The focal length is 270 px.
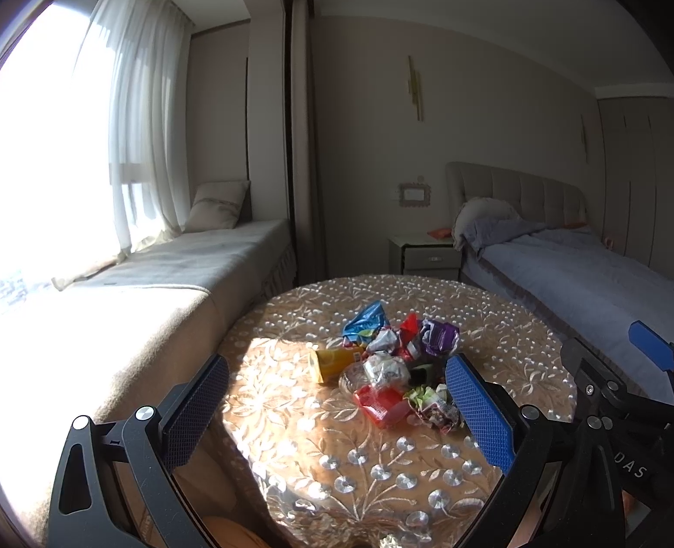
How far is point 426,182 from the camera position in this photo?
1.996 m

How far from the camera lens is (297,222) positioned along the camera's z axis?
160.5 cm

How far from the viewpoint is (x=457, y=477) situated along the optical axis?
0.215 metres

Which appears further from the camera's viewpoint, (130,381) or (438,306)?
(438,306)

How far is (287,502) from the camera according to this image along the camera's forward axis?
21.6cm

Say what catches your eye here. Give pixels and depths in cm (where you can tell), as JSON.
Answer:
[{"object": "pillow", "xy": [218, 205], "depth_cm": 145.7}, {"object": "cushioned window seat", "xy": [183, 273]}, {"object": "round table", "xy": [421, 476], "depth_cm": 22.8}]

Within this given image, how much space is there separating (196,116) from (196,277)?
5.016ft

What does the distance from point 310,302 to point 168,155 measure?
1.352 m

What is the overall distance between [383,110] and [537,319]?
1.890 metres

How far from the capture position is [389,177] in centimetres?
197.6

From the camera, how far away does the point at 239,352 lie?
481mm

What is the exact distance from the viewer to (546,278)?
0.995 meters

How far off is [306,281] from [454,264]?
1.049 metres

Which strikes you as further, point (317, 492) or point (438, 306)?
point (438, 306)

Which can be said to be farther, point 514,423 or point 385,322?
point 385,322

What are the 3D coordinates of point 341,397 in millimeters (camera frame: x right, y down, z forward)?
(7, 185, 372)

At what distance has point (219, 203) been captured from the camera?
4.808 ft

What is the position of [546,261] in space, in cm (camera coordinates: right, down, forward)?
(112.9, -8.2, 110.9)
